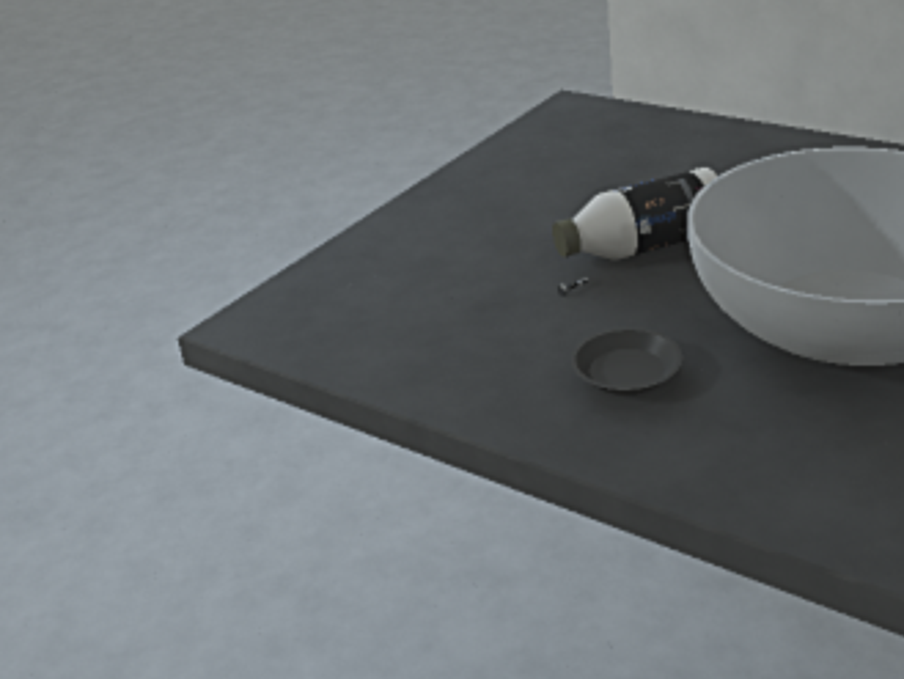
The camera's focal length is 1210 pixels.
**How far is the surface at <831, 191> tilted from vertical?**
21°.

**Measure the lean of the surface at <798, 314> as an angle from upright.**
8°.

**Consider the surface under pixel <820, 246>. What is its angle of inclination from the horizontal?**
38°.

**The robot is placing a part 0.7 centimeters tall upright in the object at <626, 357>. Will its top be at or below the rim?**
Yes.

